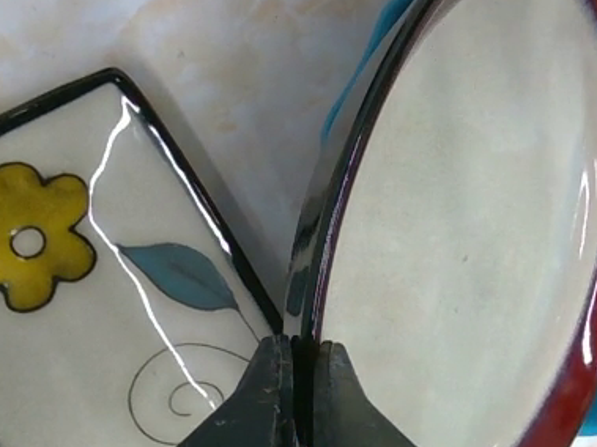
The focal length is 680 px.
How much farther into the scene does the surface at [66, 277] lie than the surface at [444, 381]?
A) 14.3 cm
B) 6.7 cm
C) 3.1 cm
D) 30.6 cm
C

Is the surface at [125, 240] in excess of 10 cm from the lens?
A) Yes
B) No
A

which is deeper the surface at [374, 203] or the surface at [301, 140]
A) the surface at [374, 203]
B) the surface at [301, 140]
B

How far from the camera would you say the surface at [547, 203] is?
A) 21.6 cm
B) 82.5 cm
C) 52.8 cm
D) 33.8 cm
A

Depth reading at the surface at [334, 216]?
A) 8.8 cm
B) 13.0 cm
B

